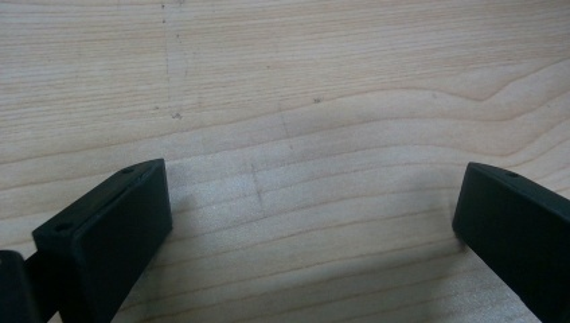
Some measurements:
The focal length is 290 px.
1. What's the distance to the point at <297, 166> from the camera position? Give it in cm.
That's 10.7cm.
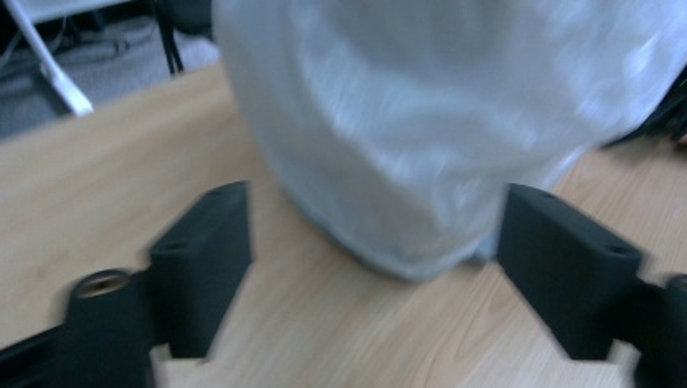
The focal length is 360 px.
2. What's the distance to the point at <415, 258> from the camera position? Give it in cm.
That's 23.7cm.
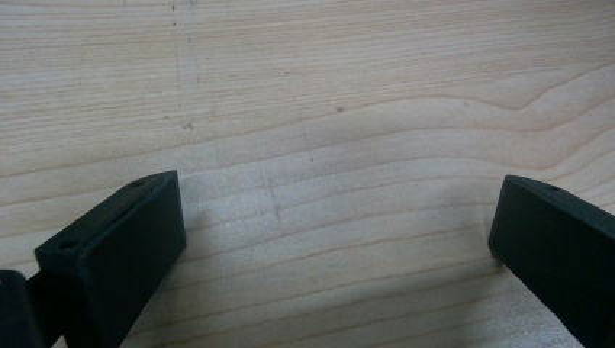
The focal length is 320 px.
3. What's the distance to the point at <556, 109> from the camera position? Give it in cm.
That's 11.8cm.
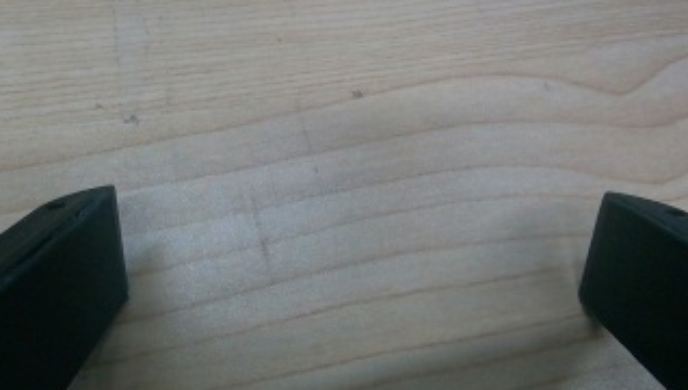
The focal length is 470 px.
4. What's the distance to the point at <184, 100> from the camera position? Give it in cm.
That's 11.5cm.
